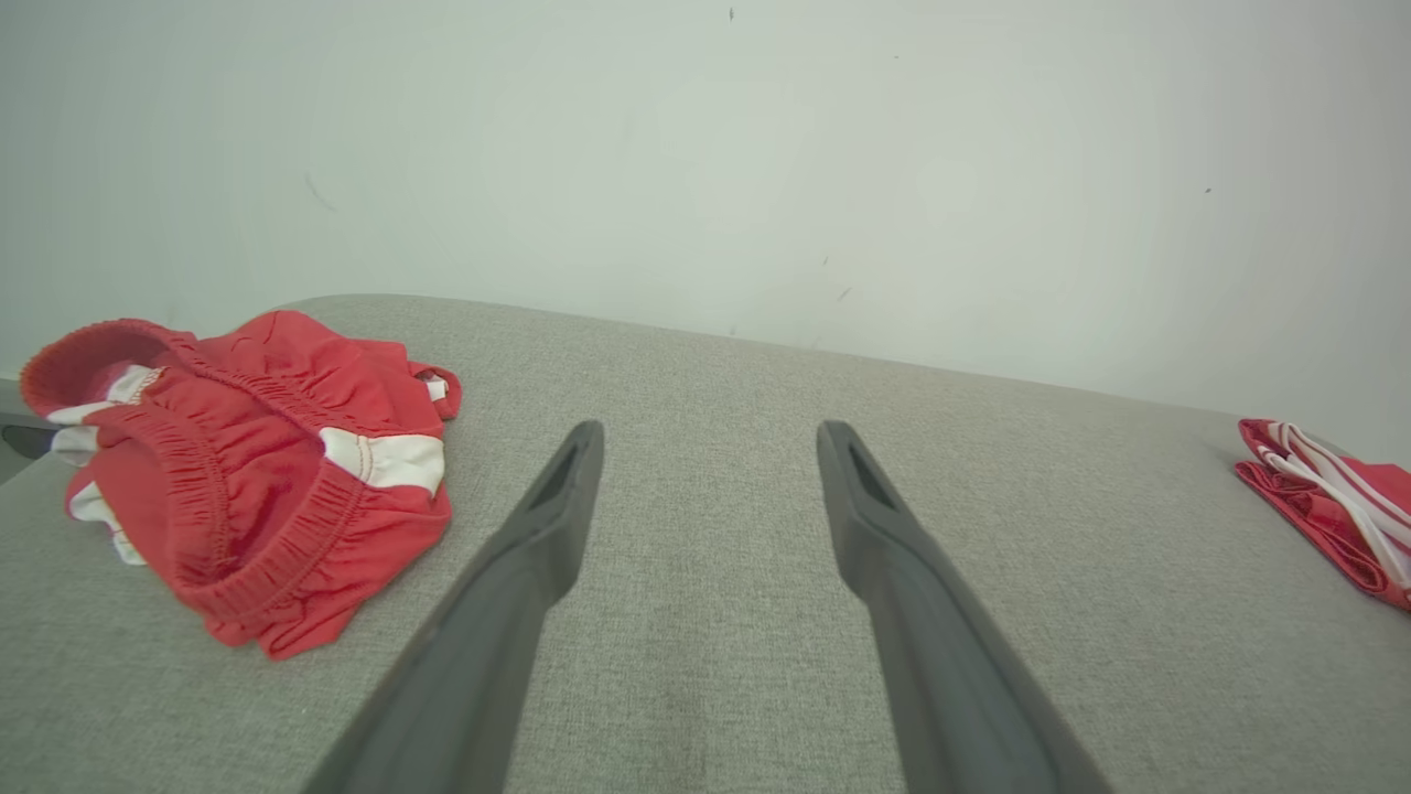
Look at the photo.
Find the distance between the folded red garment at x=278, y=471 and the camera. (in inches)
8.1 inches.
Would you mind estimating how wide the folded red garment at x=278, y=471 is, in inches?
4.8 inches.
